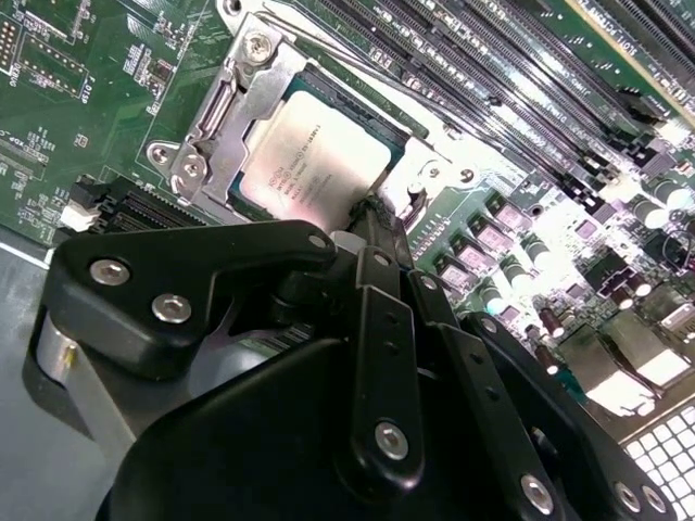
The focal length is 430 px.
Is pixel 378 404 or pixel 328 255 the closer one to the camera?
pixel 378 404

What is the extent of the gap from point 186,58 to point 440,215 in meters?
0.10

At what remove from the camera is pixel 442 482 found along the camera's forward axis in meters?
0.07

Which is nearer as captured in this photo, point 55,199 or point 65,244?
point 65,244

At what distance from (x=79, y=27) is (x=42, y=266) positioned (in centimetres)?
9.1

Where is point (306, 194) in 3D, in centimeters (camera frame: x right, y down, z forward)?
(-1.4, -2.2, 15.3)

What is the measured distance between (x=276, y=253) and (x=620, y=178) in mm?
117

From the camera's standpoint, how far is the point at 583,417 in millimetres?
99

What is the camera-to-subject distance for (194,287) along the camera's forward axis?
0.08 m

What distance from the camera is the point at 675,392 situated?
0.17 meters

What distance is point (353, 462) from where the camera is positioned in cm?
6.2

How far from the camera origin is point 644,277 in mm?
178

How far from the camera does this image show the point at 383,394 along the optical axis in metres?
0.07

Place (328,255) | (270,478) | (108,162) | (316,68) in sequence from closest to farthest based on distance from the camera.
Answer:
(270,478) → (328,255) → (316,68) → (108,162)

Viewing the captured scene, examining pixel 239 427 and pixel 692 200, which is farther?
pixel 692 200

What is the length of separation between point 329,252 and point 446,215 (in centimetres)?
6.9

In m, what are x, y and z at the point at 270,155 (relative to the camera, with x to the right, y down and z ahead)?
(-0.025, -0.034, 0.146)

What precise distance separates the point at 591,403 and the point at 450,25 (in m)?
0.17

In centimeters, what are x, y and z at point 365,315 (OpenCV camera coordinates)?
(0.4, 1.2, 9.1)

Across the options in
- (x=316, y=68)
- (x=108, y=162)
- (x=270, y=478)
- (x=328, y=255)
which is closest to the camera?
(x=270, y=478)

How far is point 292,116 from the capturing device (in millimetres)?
139

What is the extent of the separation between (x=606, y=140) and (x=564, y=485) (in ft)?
0.37

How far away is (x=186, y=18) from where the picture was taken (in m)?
0.13
